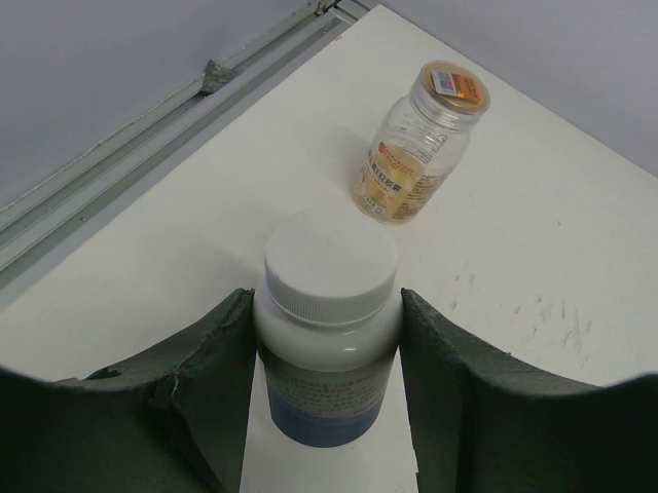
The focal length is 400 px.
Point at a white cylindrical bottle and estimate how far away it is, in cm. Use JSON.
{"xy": [327, 302], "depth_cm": 10.3}
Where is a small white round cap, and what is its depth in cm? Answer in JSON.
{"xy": [330, 257], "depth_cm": 11.2}
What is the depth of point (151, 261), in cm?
21.2
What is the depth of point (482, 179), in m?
0.322
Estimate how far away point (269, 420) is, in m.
0.190
